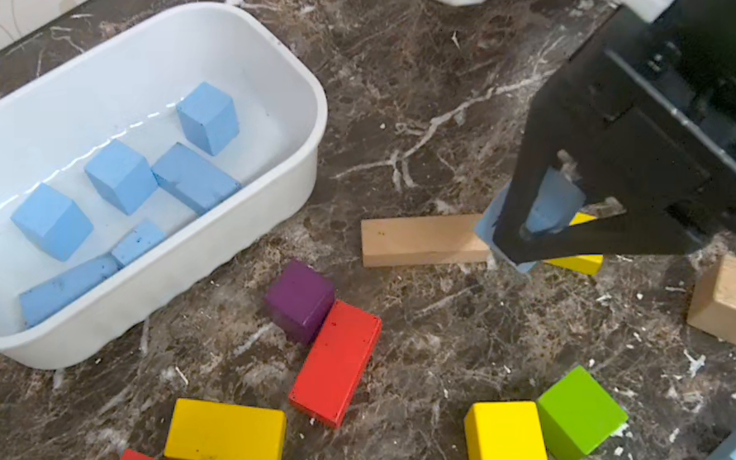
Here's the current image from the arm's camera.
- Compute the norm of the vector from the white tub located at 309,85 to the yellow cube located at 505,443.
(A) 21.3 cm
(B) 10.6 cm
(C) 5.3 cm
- A
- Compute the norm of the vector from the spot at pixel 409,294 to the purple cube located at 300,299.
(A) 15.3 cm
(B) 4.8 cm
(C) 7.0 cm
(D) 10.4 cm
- C
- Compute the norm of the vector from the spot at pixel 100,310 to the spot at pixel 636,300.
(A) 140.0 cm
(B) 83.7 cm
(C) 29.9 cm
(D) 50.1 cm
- C
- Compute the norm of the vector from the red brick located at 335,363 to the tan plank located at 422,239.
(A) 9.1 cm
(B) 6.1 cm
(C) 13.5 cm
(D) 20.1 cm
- A
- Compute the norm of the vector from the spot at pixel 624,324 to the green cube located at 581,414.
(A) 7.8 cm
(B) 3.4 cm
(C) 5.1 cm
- A
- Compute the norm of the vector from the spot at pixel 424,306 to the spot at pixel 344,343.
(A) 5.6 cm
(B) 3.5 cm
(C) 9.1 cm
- A
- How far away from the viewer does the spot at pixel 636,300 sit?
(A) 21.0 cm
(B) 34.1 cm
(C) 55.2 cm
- B
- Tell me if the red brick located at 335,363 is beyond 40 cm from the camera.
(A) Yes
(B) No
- B
